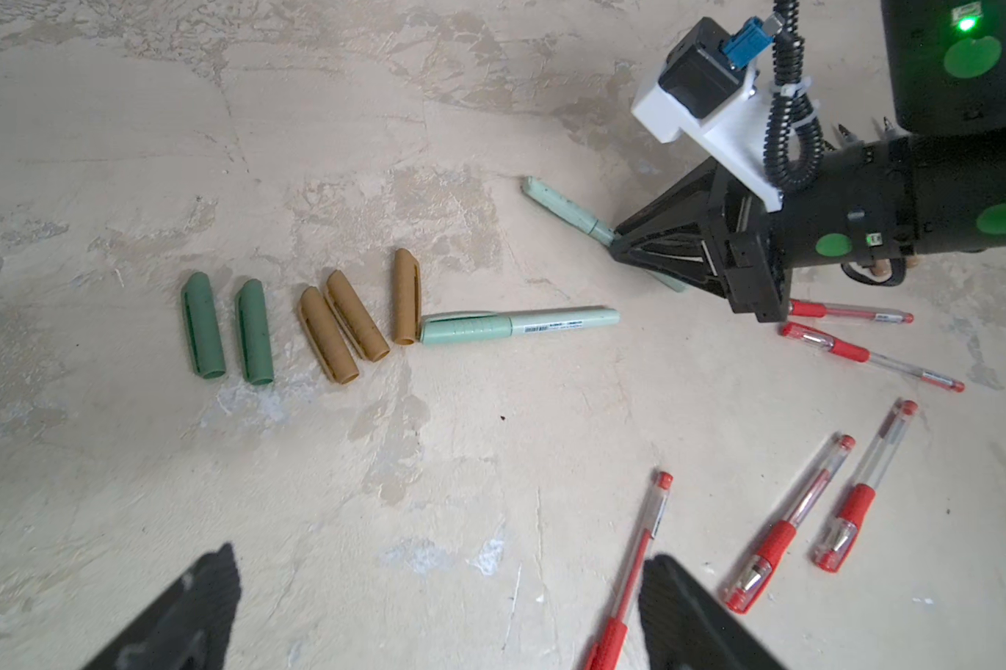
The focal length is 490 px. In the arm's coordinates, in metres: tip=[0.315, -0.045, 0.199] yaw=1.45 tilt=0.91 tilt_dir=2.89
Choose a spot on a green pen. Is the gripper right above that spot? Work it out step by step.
Green pen: at (453, 326)
Going straight down, the gripper lands at: (372, 563)
Gap right in the image ≈ 0.042 m
Gap up in the image ≈ 0.123 m
Image right, in the arm's axes = (cos(yaw), sin(yaw)) = (cos(1.45), sin(1.45)) = (0.121, 0.993)
Image up, in the arm's axes = (-sin(yaw), cos(yaw)) = (-0.993, 0.121)
Move = gap right × image right + gap up × image up = 0.042 × (0.121, 0.993) + 0.123 × (-0.993, 0.121) = (-0.117, 0.057) m
Target = tip + move = (0.315, -0.045) + (-0.117, 0.057) = (0.198, 0.012) m
Length of the move = √((-0.117)² + 0.057²) = 0.130 m
Lined up (within 0.02 m)? 0.130 ≥ 0.02, so no
